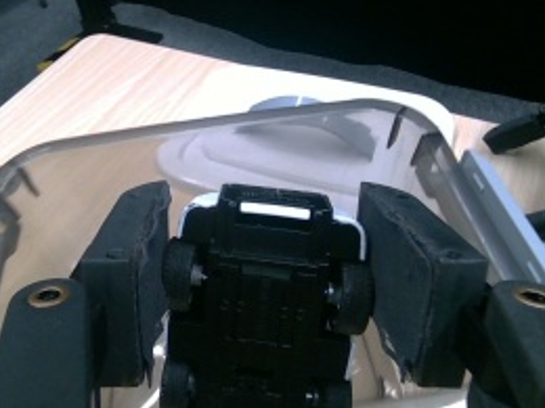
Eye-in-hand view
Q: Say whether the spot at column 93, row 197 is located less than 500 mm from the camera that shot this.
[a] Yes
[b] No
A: [a] Yes
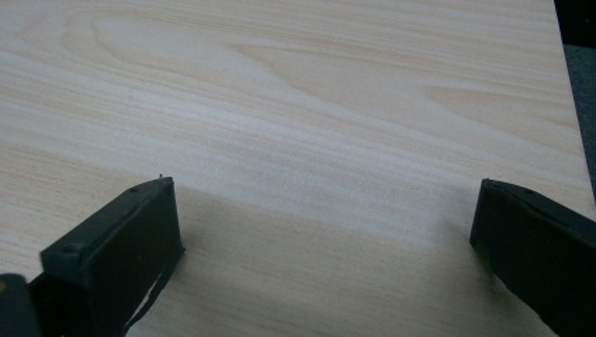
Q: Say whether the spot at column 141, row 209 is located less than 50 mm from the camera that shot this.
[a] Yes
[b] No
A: [b] No
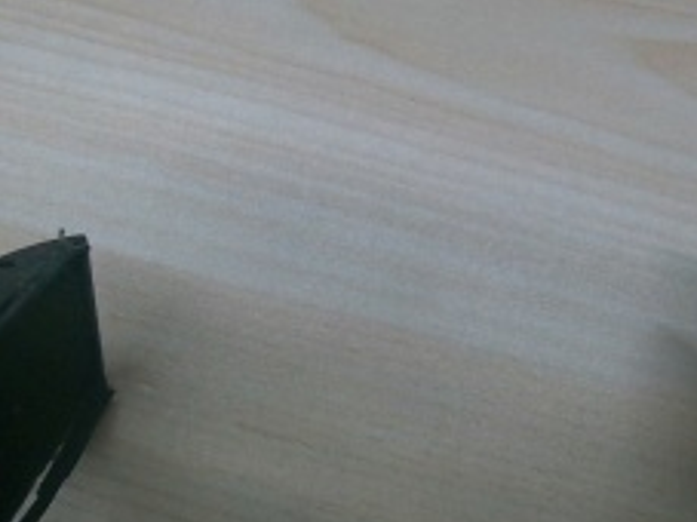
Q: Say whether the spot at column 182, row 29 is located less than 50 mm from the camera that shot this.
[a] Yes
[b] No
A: [b] No
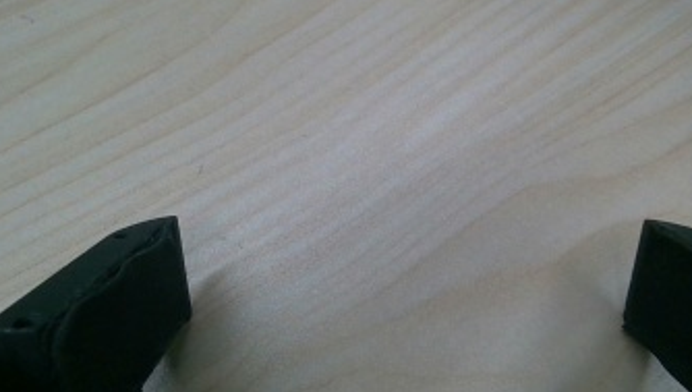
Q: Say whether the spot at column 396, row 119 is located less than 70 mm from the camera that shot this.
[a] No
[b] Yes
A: [a] No
